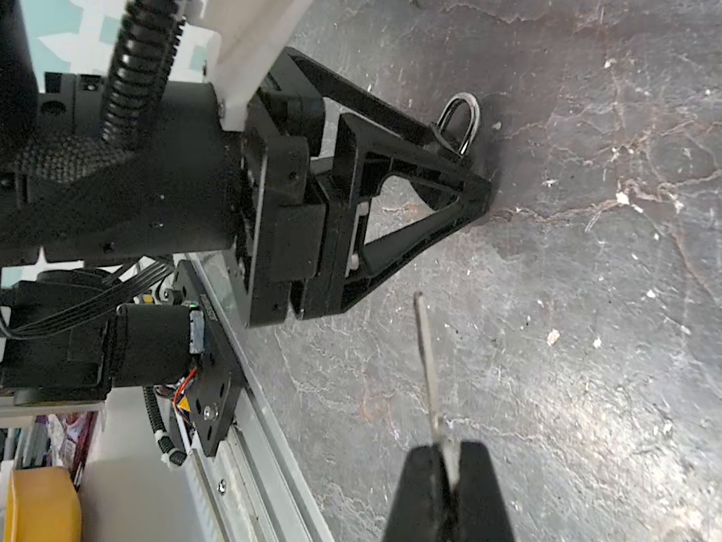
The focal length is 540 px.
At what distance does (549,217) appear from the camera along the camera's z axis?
0.655 ft

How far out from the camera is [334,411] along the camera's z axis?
0.33 m

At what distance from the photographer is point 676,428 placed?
156 millimetres

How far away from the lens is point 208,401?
1.524ft

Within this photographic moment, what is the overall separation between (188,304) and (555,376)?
0.39 metres

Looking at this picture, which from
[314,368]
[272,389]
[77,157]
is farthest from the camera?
[272,389]

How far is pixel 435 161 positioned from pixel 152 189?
0.10m

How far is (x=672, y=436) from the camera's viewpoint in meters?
0.16

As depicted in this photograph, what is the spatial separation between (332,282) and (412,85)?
136mm

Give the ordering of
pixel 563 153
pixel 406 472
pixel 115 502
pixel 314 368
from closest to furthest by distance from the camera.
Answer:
1. pixel 406 472
2. pixel 563 153
3. pixel 314 368
4. pixel 115 502

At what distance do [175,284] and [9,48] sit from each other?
0.48 m

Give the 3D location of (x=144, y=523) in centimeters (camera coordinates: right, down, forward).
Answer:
(-19.8, 21.7, 59.9)

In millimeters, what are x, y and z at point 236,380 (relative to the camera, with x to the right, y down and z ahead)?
(-87, 71, 435)

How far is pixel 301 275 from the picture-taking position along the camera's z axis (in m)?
0.19

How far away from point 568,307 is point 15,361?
0.37 m

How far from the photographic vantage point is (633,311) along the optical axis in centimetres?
16.9

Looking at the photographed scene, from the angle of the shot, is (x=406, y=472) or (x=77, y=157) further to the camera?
(x=77, y=157)

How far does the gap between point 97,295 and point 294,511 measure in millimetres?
210

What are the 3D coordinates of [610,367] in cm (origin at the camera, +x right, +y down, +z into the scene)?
(8.4, 3.0, 17.6)

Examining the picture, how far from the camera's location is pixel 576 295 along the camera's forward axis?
0.618 feet

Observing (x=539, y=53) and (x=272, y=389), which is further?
(x=272, y=389)

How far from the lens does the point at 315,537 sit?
331 mm

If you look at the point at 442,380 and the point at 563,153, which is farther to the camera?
the point at 442,380
